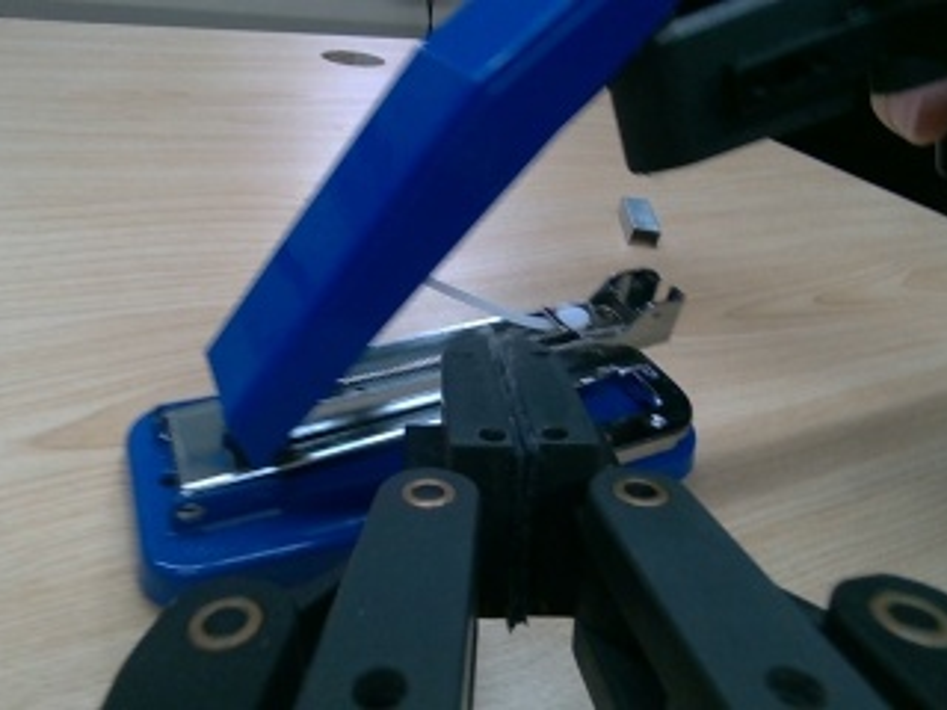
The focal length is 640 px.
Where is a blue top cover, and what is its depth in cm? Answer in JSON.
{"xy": [510, 66], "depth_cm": 9.7}
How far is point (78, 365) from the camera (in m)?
0.170
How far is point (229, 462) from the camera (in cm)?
12.4
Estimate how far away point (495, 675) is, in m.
0.115
